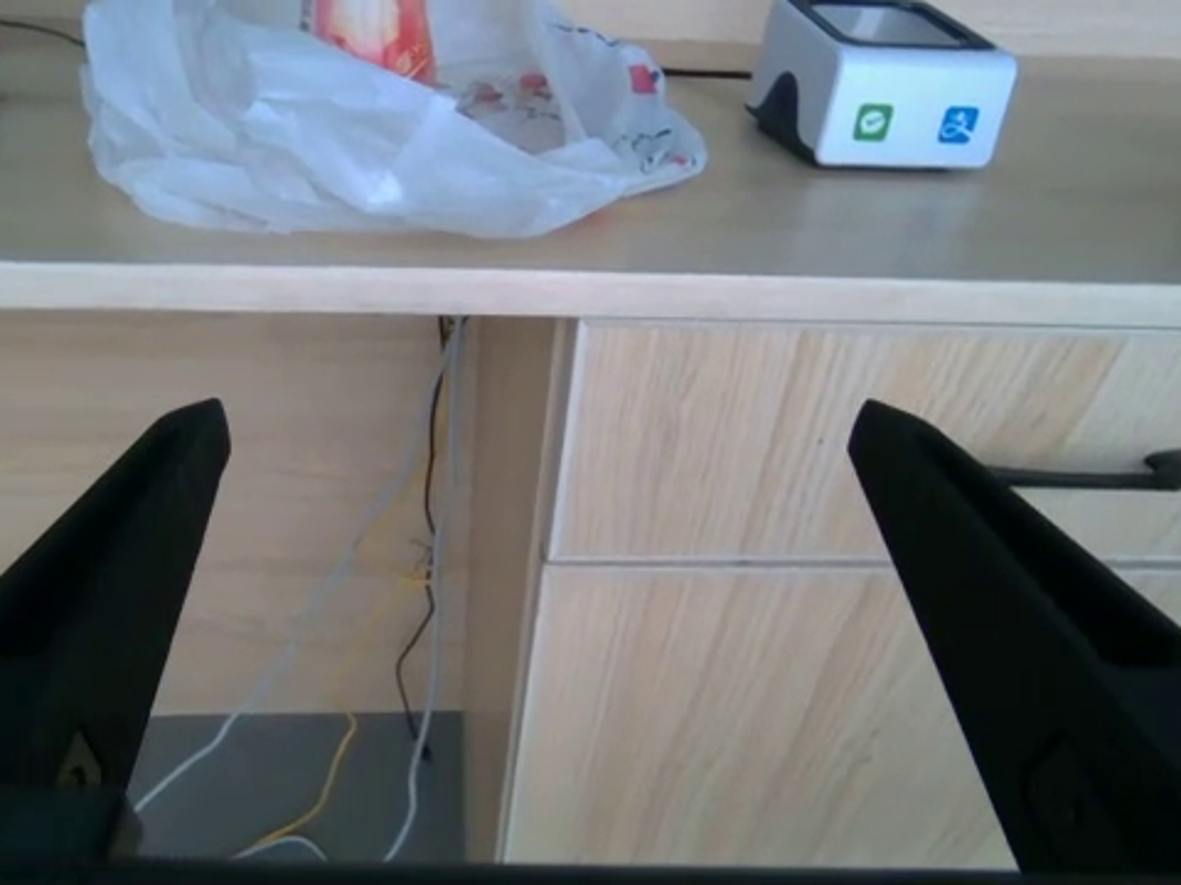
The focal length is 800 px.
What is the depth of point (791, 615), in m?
0.43
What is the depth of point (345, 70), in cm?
24.0
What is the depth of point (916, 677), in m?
0.47
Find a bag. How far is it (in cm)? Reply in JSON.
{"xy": [259, 133], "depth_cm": 24.0}
